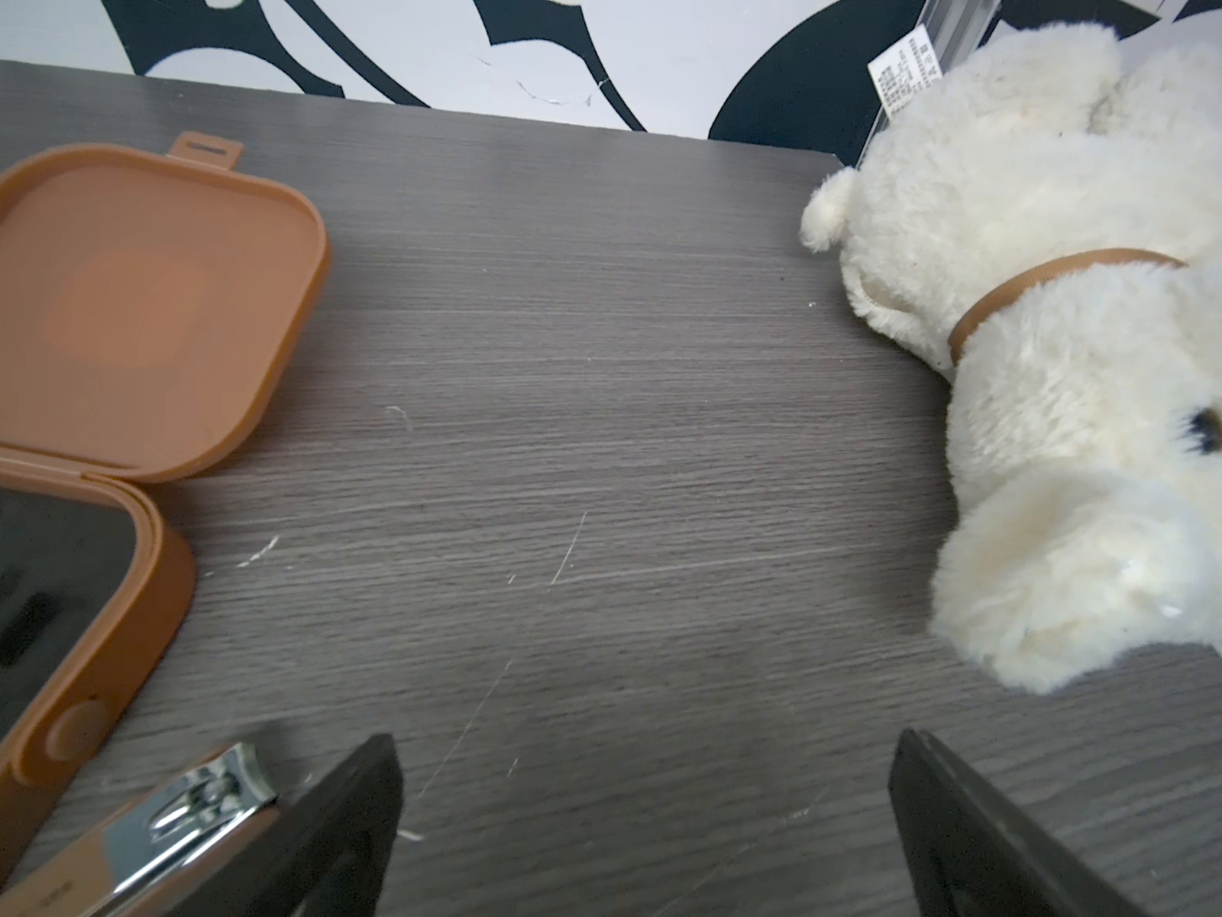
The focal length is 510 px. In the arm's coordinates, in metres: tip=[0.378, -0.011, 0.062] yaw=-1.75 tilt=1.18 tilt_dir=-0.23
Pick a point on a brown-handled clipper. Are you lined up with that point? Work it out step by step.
Brown-handled clipper: at (176, 819)
Going straight down, the gripper lands at: (646, 805)
Gap right in the image ≈ -0.104 m
Gap up in the image ≈ -0.008 m
Image right, in the arm's axes = (cos(yaw), sin(yaw)) = (cos(-1.75), sin(-1.75)) = (-0.178, -0.984)
Image up, in the arm's axes = (-sin(yaw), cos(yaw)) = (0.984, -0.178)
Move = gap right × image right + gap up × image up = -0.104 × (-0.178, -0.984) + (-0.008) × (0.984, -0.178) = (0.011, 0.104) m
Target = tip + move = (0.378, -0.011) + (0.011, 0.104) = (0.389, 0.093) m
Distance to move = √(0.011² + 0.104²) = 0.105 m
Lined up (within 0.02 m)? 0.105 ≥ 0.02, so no
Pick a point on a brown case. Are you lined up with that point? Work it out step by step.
Brown case: at (111, 319)
Going straight down, the gripper lands at: (646, 805)
Gap right in the image ≈ -0.175 m
Gap up in the image ≈ 0.110 m
Image right, in the arm's axes = (cos(yaw), sin(yaw)) = (cos(-1.75), sin(-1.75)) = (-0.178, -0.984)
Image up, in the arm's axes = (-sin(yaw), cos(yaw)) = (0.984, -0.178)
Move = gap right × image right + gap up × image up = -0.175 × (-0.178, -0.984) + 0.110 × (0.984, -0.178) = (0.139, 0.153) m
Target = tip + move = (0.378, -0.011) + (0.139, 0.153) = (0.517, 0.142) m
Distance to move = √(0.139² + 0.153²) = 0.207 m
Lined up (within 0.02 m)? 0.207 ≥ 0.02, so no
